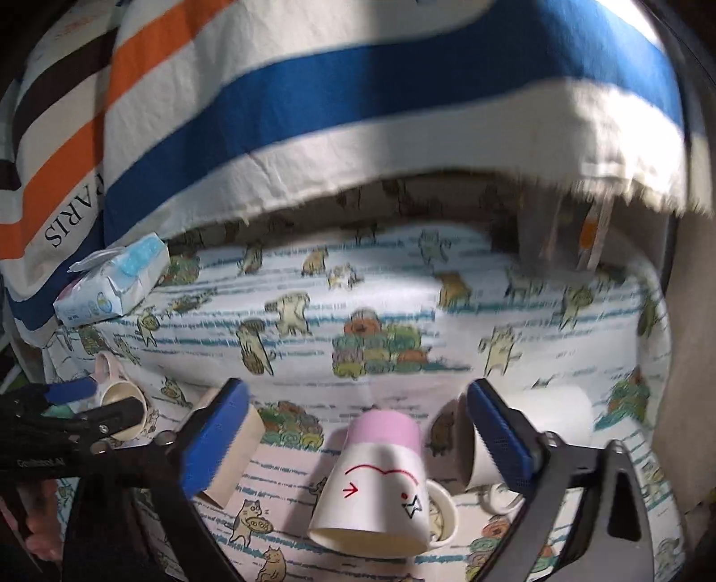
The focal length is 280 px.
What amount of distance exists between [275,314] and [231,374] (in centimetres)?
8.8

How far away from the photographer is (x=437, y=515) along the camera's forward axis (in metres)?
0.16

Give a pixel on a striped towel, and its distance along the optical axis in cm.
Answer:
(358, 112), 16.2 cm

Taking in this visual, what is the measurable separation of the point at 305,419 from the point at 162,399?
0.20m

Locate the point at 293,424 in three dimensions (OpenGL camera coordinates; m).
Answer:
(-0.067, -0.127, -0.261)

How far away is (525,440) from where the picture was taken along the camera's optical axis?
64 mm

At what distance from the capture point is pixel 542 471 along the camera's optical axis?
0.168 ft

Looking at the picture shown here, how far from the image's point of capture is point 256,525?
0.17 meters

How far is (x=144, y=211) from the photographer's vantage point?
0.777 feet

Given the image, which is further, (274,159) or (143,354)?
(143,354)

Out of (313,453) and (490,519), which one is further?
(313,453)

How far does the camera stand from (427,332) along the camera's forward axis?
19.4cm

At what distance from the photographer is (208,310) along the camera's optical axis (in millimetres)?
208

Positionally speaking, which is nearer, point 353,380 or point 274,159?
point 274,159

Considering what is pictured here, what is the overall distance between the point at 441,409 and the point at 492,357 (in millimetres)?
69

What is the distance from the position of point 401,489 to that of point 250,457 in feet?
0.57

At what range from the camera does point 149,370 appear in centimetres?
25.4

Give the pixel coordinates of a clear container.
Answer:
(564, 237)

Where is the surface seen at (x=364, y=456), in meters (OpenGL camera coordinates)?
(0.004, -0.103, -0.162)

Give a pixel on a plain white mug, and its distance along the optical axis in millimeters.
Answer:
(563, 416), 152 millimeters
